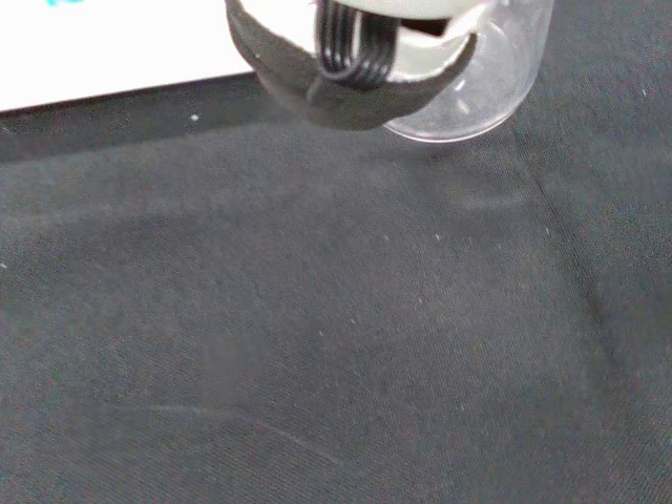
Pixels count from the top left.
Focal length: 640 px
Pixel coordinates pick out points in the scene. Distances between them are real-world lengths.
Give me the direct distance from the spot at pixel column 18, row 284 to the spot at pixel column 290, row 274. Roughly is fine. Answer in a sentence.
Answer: Measured point to point, the spot at pixel column 18, row 284 and the spot at pixel column 290, row 274 are 3 inches apart.
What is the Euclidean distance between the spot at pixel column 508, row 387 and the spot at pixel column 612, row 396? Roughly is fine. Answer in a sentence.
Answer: The distance of the spot at pixel column 508, row 387 from the spot at pixel column 612, row 396 is about 1 inch.
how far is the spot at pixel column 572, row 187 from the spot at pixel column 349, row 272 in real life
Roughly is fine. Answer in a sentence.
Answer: The distance from the spot at pixel column 349, row 272 to the spot at pixel column 572, row 187 is 3 inches.
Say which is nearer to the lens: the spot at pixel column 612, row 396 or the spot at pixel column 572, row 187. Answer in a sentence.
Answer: Of the two, the spot at pixel column 612, row 396 and the spot at pixel column 572, row 187, the one nearest the camera is the spot at pixel column 612, row 396.
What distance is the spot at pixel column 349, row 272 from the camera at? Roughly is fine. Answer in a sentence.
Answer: Relative to the camera, the spot at pixel column 349, row 272 sits at a depth of 7 inches.
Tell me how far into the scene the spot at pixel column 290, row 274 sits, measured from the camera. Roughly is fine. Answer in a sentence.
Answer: In camera coordinates, the spot at pixel column 290, row 274 has a depth of 7 inches.
